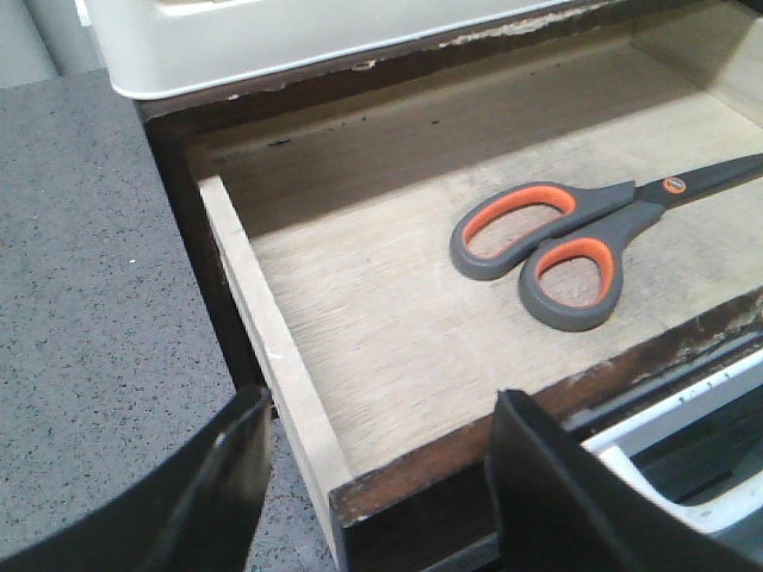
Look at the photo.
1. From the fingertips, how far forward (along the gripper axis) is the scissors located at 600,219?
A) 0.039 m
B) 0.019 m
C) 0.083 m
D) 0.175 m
D)
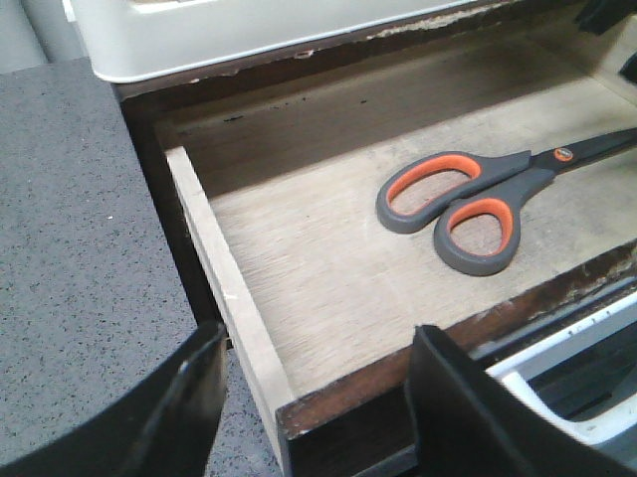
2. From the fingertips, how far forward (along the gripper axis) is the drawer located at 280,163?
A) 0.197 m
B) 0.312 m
A)
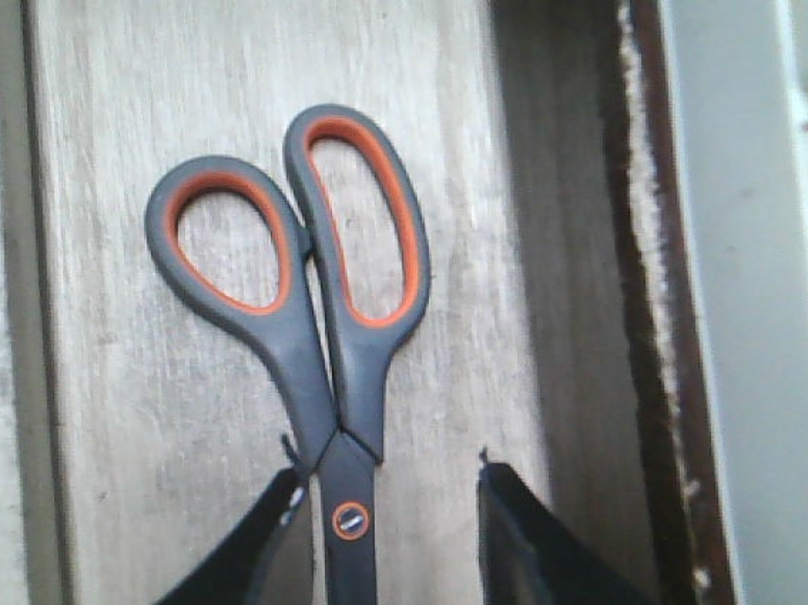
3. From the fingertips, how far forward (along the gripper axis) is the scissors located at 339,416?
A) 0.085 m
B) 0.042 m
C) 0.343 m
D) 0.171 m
A)
